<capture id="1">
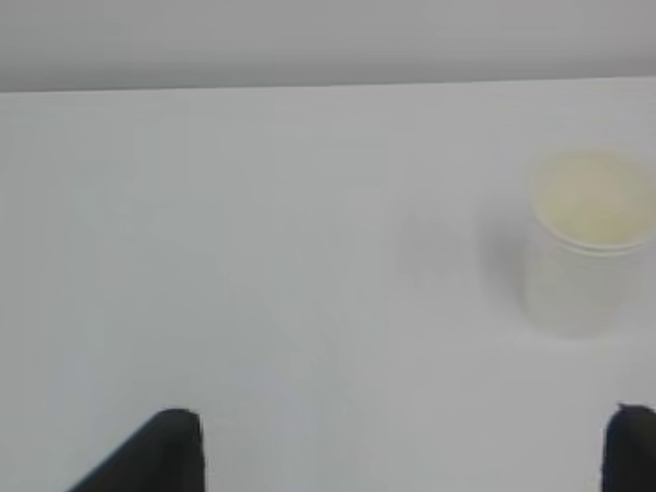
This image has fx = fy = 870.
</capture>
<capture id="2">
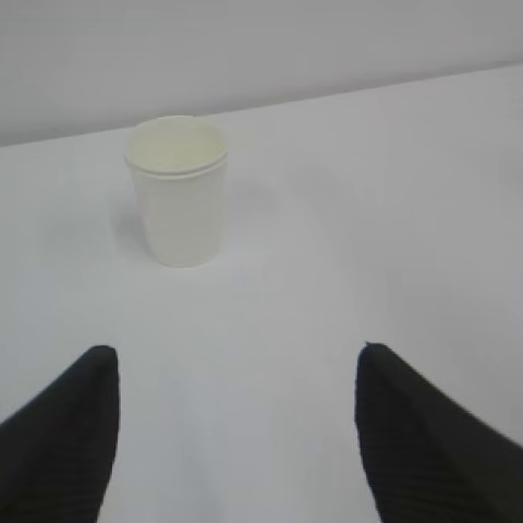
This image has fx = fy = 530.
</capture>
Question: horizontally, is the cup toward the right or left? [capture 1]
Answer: right

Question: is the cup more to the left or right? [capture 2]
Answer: left

